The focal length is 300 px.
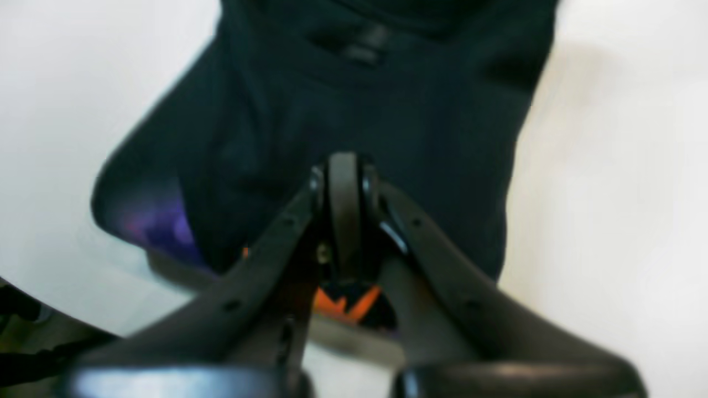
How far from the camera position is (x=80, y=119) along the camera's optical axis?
0.820 ft

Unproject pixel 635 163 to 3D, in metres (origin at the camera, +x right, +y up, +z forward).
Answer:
(0.163, 0.021, 0.174)

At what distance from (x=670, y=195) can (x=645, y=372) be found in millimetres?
96

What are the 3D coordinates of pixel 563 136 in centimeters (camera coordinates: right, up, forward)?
(12.8, 3.8, 18.4)

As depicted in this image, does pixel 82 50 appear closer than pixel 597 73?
No

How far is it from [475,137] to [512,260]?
0.073m

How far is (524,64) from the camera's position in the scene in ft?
0.619

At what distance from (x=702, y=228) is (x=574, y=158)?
0.072 meters

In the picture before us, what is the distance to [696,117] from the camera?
0.575 feet

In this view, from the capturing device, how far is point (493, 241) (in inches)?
6.25

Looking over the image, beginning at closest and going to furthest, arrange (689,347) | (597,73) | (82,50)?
(689,347)
(597,73)
(82,50)

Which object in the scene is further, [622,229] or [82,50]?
[82,50]

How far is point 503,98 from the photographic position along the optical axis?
0.597 ft

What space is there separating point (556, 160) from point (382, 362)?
156mm

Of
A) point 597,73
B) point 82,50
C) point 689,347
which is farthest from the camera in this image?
point 82,50

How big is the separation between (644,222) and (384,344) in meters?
0.158

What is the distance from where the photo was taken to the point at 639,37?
0.635 feet

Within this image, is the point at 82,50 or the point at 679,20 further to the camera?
the point at 82,50

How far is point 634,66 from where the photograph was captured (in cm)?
18.9

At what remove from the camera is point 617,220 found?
0.550 ft

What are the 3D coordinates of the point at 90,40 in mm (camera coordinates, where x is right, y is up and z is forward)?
(-241, 146, 274)

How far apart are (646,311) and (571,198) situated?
67mm

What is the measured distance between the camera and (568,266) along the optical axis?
165 mm
